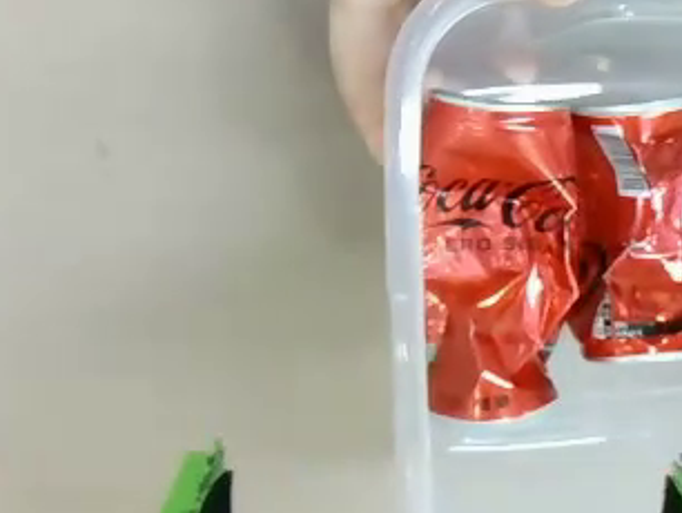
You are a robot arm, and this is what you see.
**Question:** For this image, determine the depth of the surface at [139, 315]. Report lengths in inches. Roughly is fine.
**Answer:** 16 inches

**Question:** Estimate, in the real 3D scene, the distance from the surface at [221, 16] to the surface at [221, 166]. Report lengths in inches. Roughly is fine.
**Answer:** 3 inches

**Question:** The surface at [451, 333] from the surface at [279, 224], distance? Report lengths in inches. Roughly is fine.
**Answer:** 6 inches

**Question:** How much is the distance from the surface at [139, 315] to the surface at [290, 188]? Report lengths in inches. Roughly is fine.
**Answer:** 4 inches

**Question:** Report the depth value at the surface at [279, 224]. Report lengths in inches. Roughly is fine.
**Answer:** 16 inches

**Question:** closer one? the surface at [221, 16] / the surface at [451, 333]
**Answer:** the surface at [451, 333]

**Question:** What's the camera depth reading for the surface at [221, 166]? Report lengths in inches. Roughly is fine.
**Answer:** 16 inches

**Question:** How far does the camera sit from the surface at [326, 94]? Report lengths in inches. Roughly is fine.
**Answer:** 16 inches

